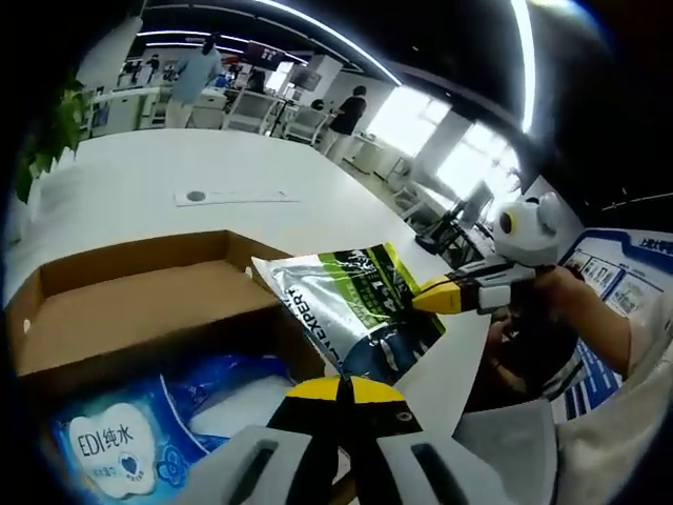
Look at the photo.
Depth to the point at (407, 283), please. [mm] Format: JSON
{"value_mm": 220}
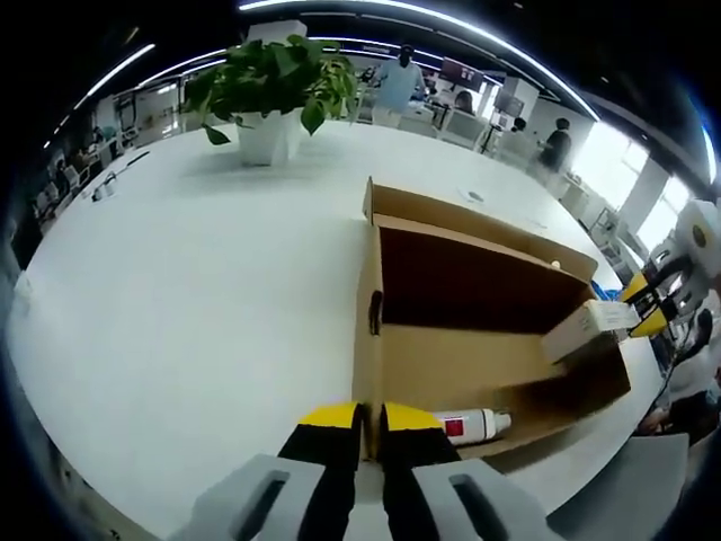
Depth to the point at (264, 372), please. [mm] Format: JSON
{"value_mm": 179}
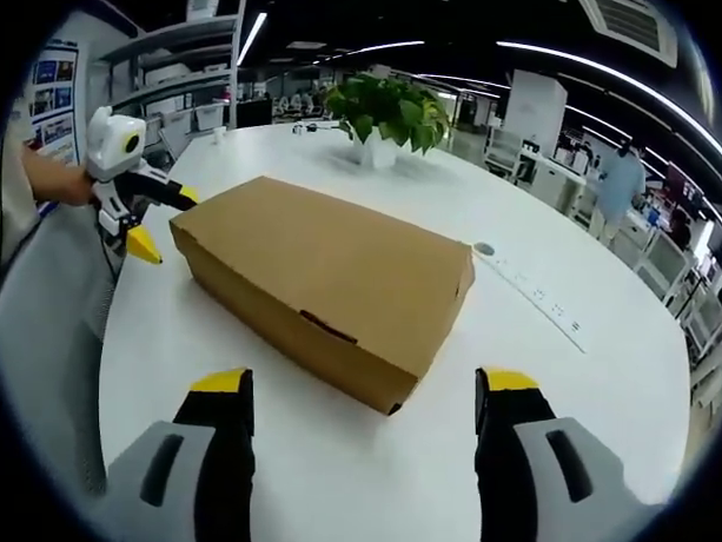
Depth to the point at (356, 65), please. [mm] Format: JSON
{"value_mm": 4957}
